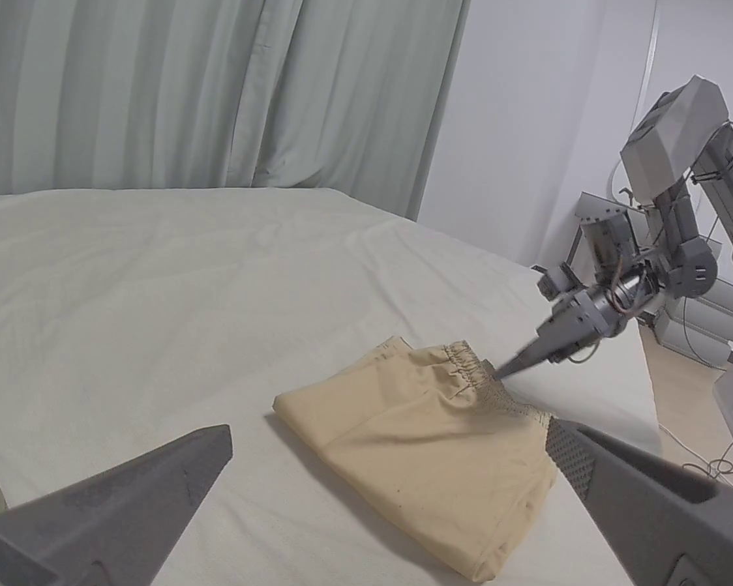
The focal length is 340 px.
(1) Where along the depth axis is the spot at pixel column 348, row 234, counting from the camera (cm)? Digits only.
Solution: 98.4
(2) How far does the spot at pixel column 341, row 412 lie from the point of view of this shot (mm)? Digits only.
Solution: 324
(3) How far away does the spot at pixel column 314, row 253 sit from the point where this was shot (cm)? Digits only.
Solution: 78.2
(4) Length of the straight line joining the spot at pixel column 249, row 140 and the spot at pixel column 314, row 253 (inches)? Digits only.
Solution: 29.2
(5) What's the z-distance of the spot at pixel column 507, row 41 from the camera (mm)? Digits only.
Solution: 1641
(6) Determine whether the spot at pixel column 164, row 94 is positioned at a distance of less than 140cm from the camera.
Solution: yes
